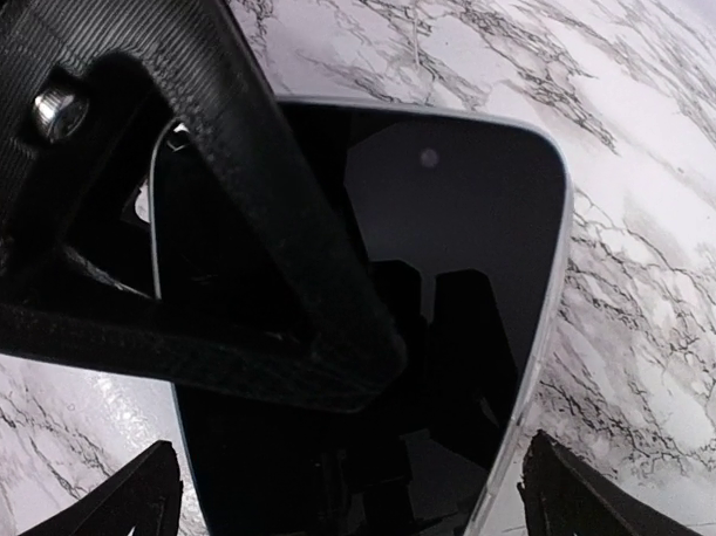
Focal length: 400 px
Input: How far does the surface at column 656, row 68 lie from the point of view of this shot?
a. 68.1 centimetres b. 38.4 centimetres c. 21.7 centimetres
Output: c.
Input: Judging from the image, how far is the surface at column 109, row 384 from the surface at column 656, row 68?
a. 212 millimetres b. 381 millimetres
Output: b.
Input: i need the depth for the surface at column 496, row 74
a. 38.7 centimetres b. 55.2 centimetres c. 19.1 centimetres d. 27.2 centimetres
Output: c.
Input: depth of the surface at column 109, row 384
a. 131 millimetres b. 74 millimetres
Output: a.
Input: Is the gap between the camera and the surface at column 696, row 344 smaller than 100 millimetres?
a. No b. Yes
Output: a.
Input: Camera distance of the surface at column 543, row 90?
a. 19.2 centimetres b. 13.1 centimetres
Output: a.
